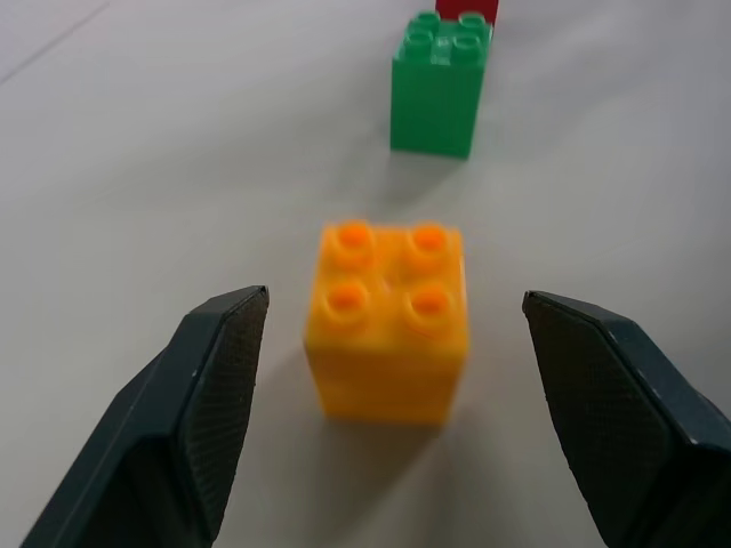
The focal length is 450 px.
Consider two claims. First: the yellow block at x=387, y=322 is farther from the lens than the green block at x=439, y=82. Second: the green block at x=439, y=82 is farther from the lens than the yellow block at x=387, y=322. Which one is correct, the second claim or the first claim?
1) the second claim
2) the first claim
1
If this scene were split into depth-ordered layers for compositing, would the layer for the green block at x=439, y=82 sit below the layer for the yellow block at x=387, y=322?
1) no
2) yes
2
